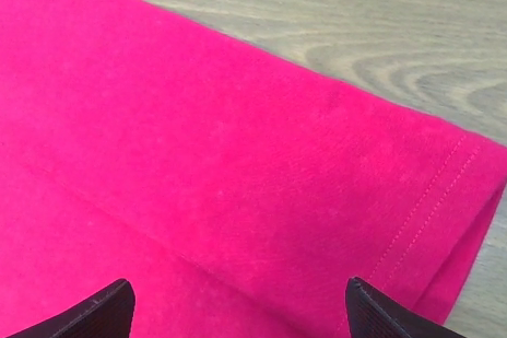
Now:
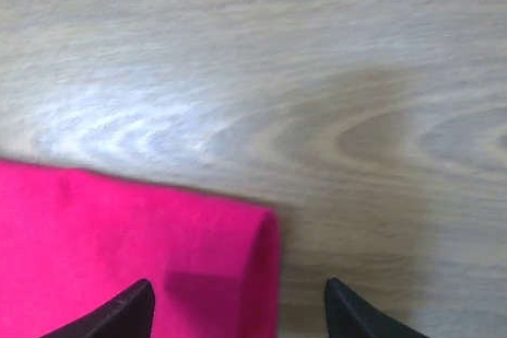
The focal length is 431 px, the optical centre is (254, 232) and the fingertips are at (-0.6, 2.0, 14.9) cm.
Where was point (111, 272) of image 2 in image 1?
[347, 175]
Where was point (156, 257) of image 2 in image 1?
[393, 170]
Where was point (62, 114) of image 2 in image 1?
[347, 38]
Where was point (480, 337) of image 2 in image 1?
out of view
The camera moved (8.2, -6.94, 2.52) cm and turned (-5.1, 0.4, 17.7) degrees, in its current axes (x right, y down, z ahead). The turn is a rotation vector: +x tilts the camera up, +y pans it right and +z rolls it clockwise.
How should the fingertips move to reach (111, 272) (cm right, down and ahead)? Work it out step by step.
Match in image 1: (347, 175)
Lens distortion: small
Corrected for the turn = (347, 175) rotated by (5.1, -0.4, -17.7) degrees = (318, 110)
Disparity in x = 318 - 111 = 207 px
Pixels from centre = 318 - 254 = 64 px
Depth = (focal length * move right - pixels from centre * move ahead) / disparity = (431 * 8.2 - 64 * 2.52) / 207 = (3534.2 - 161.28) / 207 = 3372.92 / 207 = 16.3 cm
Right of the camera = (x - centre x) * depth / focal length = (111 - 254) * 16.3 / 431 = -5.4 cm
Down from the camera = (y - centre y) * depth / focal length = (272 - 232) * 16.3 / 431 = 1.5 cm
From the fingertips = (right, down, depth) - fingertips = (-5.4, 1.5, 16.3) - (-0.6, 2.0, 14.9) = (-4.8, -0.5, 1.4) cm
If I closed now, would that point be between the fingertips? maybe
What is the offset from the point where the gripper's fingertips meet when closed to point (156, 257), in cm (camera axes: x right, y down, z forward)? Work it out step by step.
Match in image 1: (393, 170)
Lens distortion: small
Corrected for the turn = (393, 170) rotated by (5.1, -0.4, -17.7) degrees = (361, 91)
Disparity in x = 361 - 156 = 205 px
Pixels from centre = 361 - 254 = 107 px
Depth = (focal length * move right - pixels from centre * move ahead) / disparity = (431 * 8.2 - 107 * 2.52) / 205 = (3534.2 - 269.64) / 205 = 3264.56 / 205 = 15.9 cm
Right of the camera = (x - centre x) * depth / focal length = (156 - 254) * 15.9 / 431 = -3.6 cm
Down from the camera = (y - centre y) * depth / focal length = (257 - 232) * 15.9 / 431 = 0.9 cm
From the fingertips = (right, down, depth) - fingertips = (-3.6, 0.9, 15.9) - (-0.6, 2.0, 14.9) = (-3.0, -1.1, 1.0) cm
If I closed now, would that point be between the fingertips? maybe
